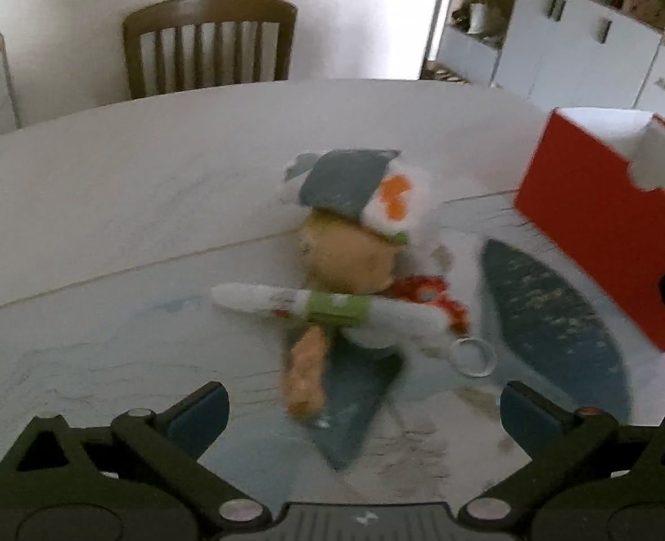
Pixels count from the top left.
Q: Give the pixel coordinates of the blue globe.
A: no blue globe in this image
Q: Locate the pale table with one point.
A: [88, 202]
Q: Please give distance of the point at [127, 326] from the red box at [606, 230].
A: 36 cm
Q: Report the depth value at the point at [572, 190].
A: 31 cm
Q: From where the camera stands, is the point at [421, 463] or the point at [74, 123] closer?
A: the point at [421, 463]
